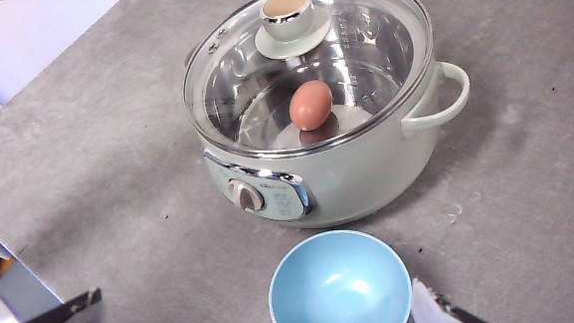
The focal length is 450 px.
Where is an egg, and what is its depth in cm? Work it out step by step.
Pixel: (309, 108)
Edge pixels: (310, 81), (310, 130)
Size in the image = 130 - 81 = 49 px
Physical size ≈ 5.0 cm
Distance = focal length × physical size / size in the image = 450 × 5.0 / 49 = 45.9 cm
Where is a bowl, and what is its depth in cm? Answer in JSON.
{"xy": [340, 290], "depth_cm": 42.6}
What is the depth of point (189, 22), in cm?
78.2
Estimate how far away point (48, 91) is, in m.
0.789
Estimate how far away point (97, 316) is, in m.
0.105
